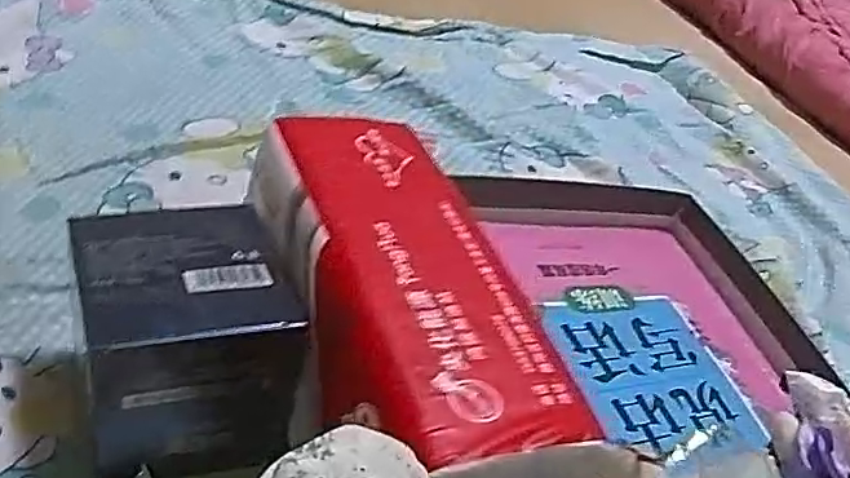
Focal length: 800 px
> If the robot turns its camera a little to the left, does the black box located at <189, 327> move toward the middle of the view?
[A] yes
[B] no
[A] yes
> To slide the black box located at <189, 327> to the horizontal centre of the photo, which way should it move, right or left?
[A] left
[B] right
[B] right
